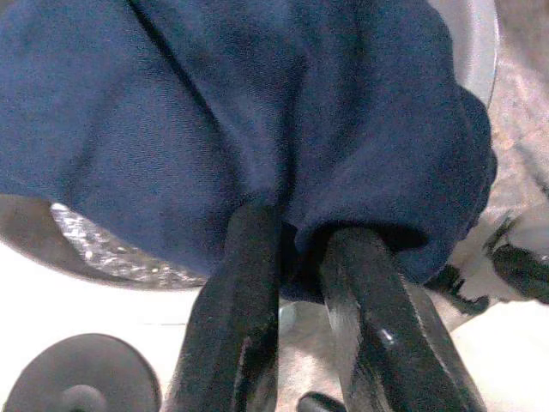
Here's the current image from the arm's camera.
the surface at (245, 198) distance from lens = 9.8 cm
farther object (the surface at (128, 345) | the surface at (112, 39)) = the surface at (128, 345)
the surface at (311, 153) depth from viewpoint = 10.1 cm
the surface at (311, 153) distance from the surface at (128, 345) = 73.7 cm
range to the surface at (222, 118) = 10.1 cm
sensor-to-surface at (525, 133) distance = 82.7 cm
